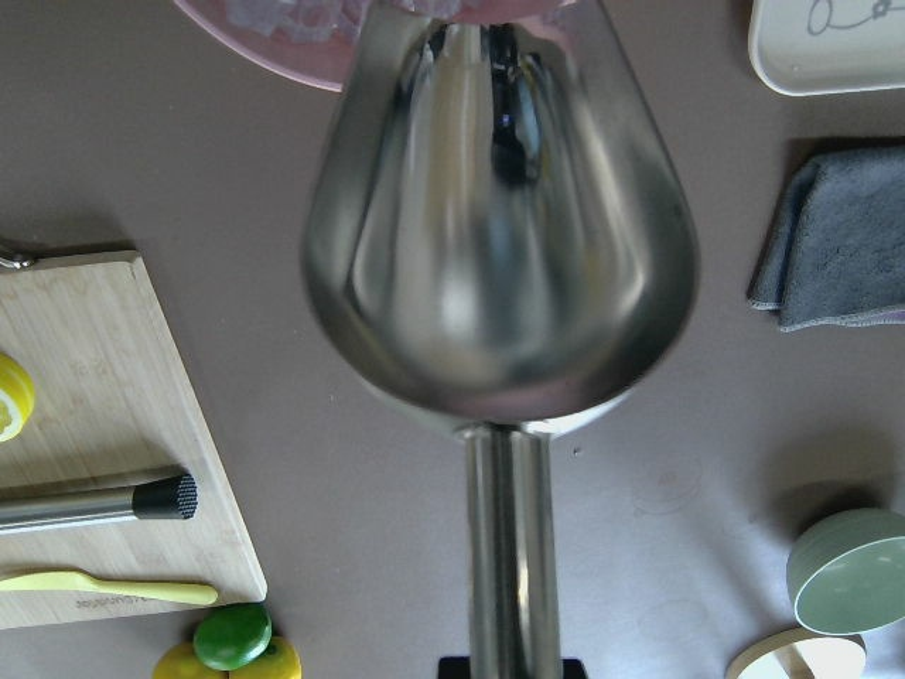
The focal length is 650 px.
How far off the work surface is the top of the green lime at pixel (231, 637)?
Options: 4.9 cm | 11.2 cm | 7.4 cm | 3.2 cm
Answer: 4.9 cm
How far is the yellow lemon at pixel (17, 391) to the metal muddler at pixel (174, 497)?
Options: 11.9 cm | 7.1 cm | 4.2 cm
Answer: 11.9 cm
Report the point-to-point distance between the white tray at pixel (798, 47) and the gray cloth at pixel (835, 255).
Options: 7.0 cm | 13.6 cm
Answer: 13.6 cm
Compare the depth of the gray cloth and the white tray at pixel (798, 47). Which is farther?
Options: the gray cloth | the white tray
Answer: the gray cloth
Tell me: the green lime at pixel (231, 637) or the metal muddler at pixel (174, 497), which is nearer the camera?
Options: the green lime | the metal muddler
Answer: the metal muddler
